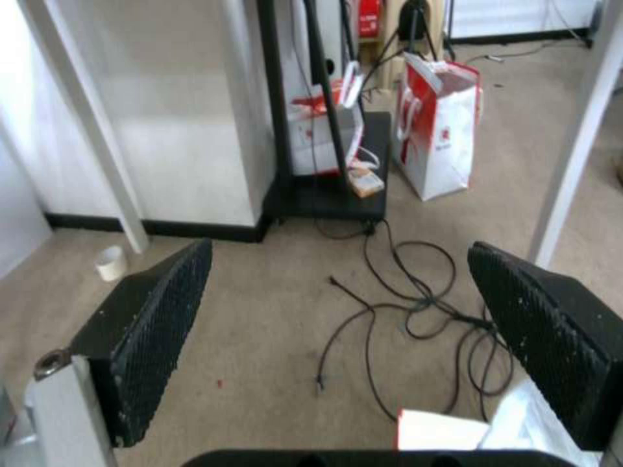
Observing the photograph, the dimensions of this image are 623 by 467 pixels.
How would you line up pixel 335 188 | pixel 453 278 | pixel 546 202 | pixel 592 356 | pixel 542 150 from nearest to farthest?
pixel 592 356 < pixel 546 202 < pixel 453 278 < pixel 335 188 < pixel 542 150

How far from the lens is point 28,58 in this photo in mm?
953

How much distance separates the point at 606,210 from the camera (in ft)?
3.323

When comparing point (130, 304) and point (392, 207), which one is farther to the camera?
point (392, 207)

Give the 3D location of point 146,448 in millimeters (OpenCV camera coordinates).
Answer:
(-351, 344, 667)

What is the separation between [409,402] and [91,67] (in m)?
1.094

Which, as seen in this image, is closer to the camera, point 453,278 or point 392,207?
point 453,278

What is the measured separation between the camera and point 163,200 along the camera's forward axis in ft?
3.588

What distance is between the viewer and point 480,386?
0.663 metres

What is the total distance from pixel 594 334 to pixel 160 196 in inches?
46.43

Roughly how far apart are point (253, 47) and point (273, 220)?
0.439 metres

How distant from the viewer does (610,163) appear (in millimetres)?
1187

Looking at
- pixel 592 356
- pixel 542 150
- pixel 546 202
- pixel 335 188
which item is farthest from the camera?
pixel 542 150

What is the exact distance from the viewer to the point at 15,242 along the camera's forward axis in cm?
113.4

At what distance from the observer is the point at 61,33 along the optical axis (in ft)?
2.853

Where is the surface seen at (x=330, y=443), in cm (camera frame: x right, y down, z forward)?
(3.9, 31.6, 62.9)

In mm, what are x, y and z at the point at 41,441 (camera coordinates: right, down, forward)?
(-48, 28, 56)

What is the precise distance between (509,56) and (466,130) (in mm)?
1560

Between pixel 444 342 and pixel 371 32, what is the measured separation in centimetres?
197.7

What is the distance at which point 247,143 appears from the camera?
0.979 meters

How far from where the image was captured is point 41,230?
1.222 meters

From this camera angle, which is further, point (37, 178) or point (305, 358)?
point (37, 178)

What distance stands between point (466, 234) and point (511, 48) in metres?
1.917
